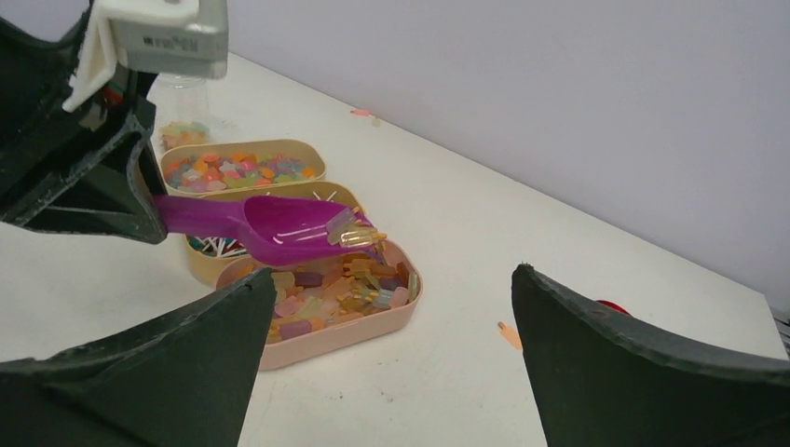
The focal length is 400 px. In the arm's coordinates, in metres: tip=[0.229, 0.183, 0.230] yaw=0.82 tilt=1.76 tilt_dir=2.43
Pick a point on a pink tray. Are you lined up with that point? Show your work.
Pink tray: pixel (283, 353)
Spot straight below the gripper: below the picture
Gap right in the picture ≈ -0.052 m
Gap up in the picture ≈ 0.084 m
Picture right, in the arm's axes = (cos(yaw), sin(yaw)) = (cos(0.82), sin(0.82)) = (0.682, 0.731)
Picture up, in the arm's axes = (-sin(yaw), cos(yaw)) = (-0.731, 0.682)
Move = gap right × picture right + gap up × picture up = -0.052 × (0.682, 0.731) + 0.084 × (-0.731, 0.682) = (-0.097, 0.019) m
Target = tip + move = (0.229, 0.183) + (-0.097, 0.019) = (0.132, 0.202) m
Length of the move = √((-0.097)² + 0.019²) = 0.099 m
Lined up (within 0.02 m)? 0.099 ≥ 0.02, so no
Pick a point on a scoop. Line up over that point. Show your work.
Scoop: pixel (275, 223)
Spot straight below the gripper: below the picture
Gap right in the picture ≈ -0.074 m
Gap up in the picture ≈ 0.147 m
Picture right, in the arm's axes = (cos(yaw), sin(yaw)) = (cos(0.82), sin(0.82)) = (0.682, 0.731)
Picture up, in the arm's axes = (-sin(yaw), cos(yaw)) = (-0.731, 0.682)
Move = gap right × picture right + gap up × picture up = -0.074 × (0.682, 0.731) + 0.147 × (-0.731, 0.682) = (-0.158, 0.046) m
Target = tip + move = (0.229, 0.183) + (-0.158, 0.046) = (0.071, 0.229) m
Length of the move = √((-0.158)² + 0.046²) = 0.165 m
Lined up already (within 0.02 m)? 0.165 ≥ 0.02, so no
